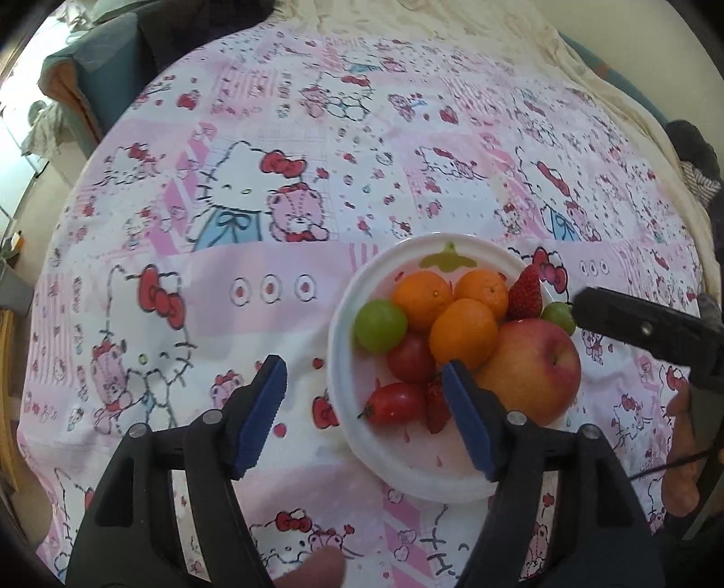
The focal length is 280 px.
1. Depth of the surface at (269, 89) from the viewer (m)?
0.269 m.
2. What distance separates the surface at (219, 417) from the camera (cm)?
7.0 cm.
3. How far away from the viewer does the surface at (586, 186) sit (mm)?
291 mm.
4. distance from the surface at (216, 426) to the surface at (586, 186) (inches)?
18.6 in.
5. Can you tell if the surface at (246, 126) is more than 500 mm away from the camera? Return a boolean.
False
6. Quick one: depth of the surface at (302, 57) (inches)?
13.3 in.
